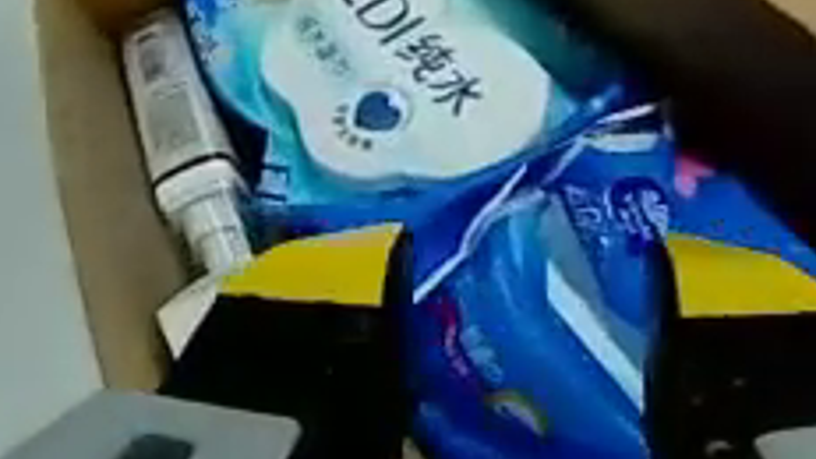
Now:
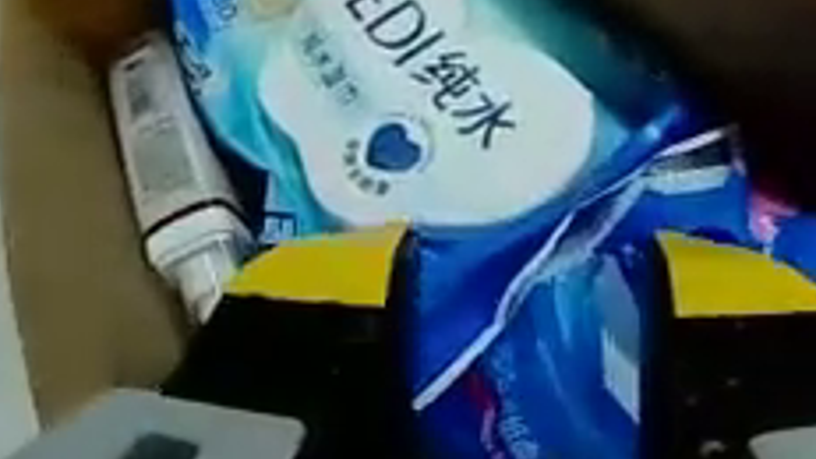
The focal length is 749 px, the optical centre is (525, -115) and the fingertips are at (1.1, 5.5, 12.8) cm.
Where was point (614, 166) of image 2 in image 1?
[564, 129]
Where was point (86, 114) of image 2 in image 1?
[102, 77]
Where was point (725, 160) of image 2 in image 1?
[657, 128]
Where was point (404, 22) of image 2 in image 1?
[389, 8]
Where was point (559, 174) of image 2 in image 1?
[518, 137]
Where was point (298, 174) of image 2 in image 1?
[293, 134]
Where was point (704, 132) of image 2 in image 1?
[640, 105]
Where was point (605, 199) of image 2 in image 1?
[553, 153]
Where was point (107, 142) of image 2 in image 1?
[121, 102]
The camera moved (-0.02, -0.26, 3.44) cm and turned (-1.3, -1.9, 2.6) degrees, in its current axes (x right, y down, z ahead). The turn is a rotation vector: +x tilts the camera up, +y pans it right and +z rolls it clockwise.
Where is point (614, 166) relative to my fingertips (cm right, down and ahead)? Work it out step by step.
In image 1: (564, 129)
Lens distortion: too large to triangulate
Estimated depth ~ 15.6 cm
Right of the camera ~ 2.0 cm
Down from the camera ~ 6.2 cm
Offset = (right, down, depth) - fingertips = (2.0, 6.2, 15.6) - (1.1, 5.5, 12.8) = (0.9, 0.7, 2.8) cm
Would the fingertips close on that exact spot? no
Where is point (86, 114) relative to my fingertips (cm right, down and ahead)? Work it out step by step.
In image 1: (102, 77)
Lens distortion: too large to triangulate
Estimated depth ~ 18.3 cm
Right of the camera ~ -12.7 cm
Down from the camera ~ 6.6 cm
Offset = (right, down, depth) - fingertips = (-12.7, 6.6, 18.3) - (1.1, 5.5, 12.8) = (-13.8, 1.1, 5.5) cm
Would the fingertips close on that exact spot? no
